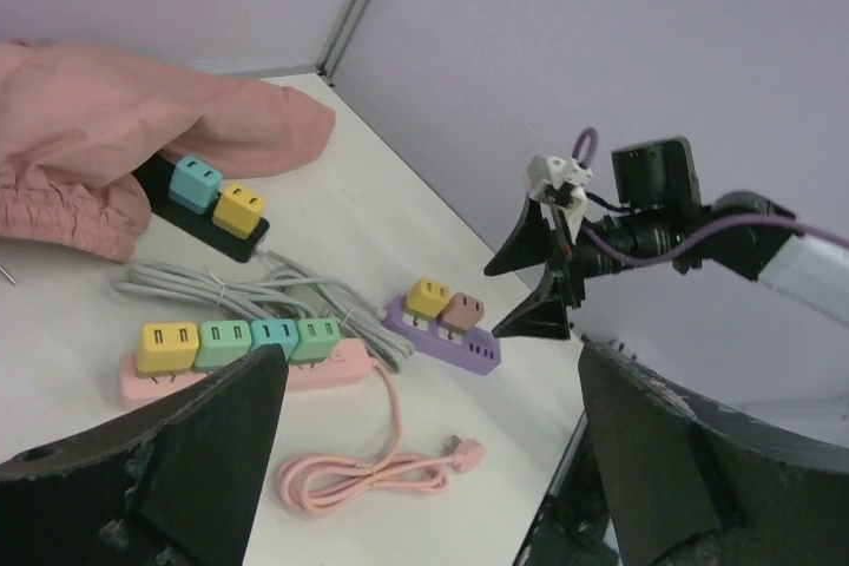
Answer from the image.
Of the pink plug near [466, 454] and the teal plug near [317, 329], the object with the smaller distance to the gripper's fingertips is the teal plug.
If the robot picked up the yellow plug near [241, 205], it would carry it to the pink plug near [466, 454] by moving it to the right in the frame.
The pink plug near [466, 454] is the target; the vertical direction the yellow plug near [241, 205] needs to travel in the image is down.
